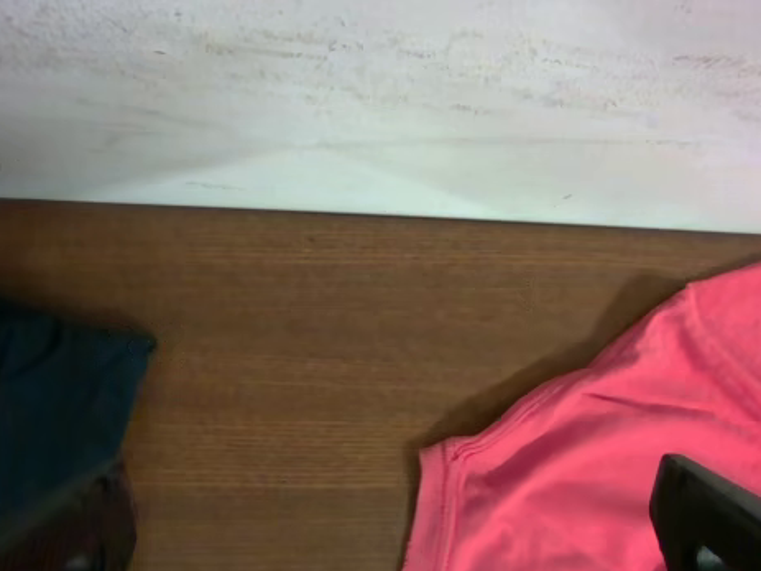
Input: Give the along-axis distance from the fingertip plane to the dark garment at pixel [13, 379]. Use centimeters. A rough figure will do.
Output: 11
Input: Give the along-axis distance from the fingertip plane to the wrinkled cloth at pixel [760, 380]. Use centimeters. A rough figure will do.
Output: 19
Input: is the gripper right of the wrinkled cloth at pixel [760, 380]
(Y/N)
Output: N
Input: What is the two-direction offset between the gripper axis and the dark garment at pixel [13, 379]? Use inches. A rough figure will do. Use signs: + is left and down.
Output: [+6, +2]
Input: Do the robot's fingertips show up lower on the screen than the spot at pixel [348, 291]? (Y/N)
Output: Y
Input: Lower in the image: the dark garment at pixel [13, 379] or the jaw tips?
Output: the jaw tips
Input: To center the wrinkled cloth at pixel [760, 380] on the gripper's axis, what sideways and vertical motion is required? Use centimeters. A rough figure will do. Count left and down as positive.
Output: [-22, +11]
